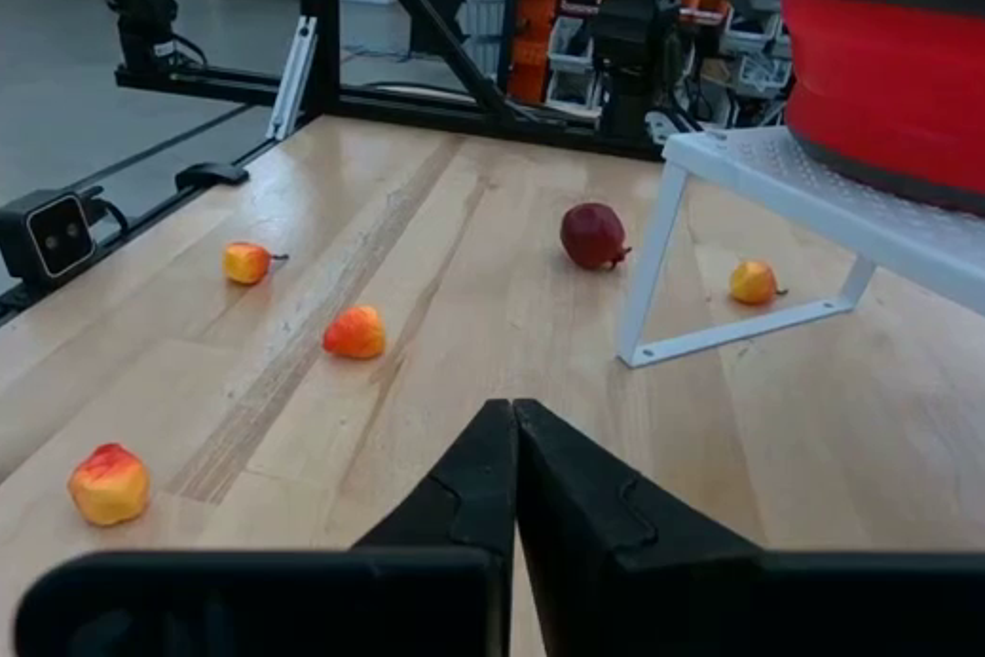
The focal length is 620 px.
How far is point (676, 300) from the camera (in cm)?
43.9
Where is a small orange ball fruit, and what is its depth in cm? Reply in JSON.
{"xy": [111, 477], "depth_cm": 24.2}
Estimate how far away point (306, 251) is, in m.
0.457
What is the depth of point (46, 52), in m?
3.976
